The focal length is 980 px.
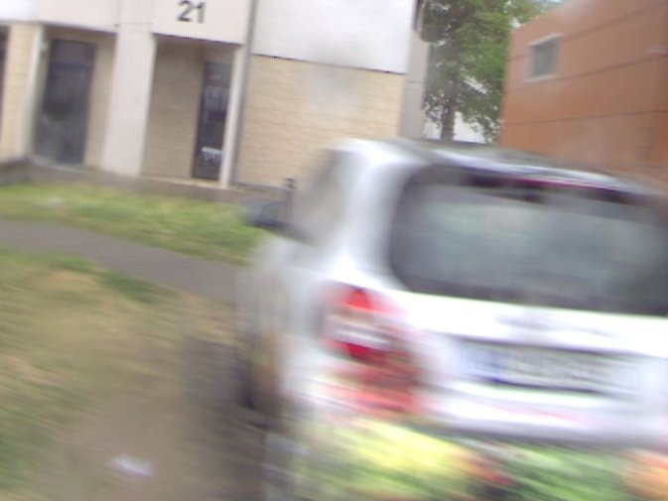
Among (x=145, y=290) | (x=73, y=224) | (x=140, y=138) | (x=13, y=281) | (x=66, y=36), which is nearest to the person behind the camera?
(x=13, y=281)

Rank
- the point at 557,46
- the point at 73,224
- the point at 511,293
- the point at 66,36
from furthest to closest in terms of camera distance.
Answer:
the point at 66,36 → the point at 557,46 → the point at 73,224 → the point at 511,293

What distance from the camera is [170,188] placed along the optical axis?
19.7 m

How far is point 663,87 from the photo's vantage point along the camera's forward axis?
10.4 meters

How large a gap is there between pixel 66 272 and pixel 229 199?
1131 cm

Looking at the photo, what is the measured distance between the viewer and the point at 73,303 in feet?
22.8

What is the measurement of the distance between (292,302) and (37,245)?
6340 millimetres

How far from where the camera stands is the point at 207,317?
7.51m

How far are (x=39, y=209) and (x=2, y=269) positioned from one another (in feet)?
17.3

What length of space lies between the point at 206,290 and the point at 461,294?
535 cm

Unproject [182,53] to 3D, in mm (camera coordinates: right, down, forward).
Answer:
(-3625, -4492, 22774)

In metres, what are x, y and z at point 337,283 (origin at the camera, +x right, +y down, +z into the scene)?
(0.01, 0.11, 3.49)

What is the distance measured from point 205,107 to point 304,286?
65.2 feet

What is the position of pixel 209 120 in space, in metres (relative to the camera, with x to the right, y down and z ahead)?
(-2.98, -2.98, 23.13)

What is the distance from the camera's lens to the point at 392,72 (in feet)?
75.8

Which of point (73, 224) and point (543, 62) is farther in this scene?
point (543, 62)

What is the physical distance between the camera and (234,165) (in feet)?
74.6

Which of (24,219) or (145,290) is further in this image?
(24,219)

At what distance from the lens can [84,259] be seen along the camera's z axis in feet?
30.1

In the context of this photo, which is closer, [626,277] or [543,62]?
[626,277]

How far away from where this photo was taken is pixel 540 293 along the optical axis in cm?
339

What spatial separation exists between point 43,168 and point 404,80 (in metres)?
8.60

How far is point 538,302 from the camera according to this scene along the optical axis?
3.37 meters
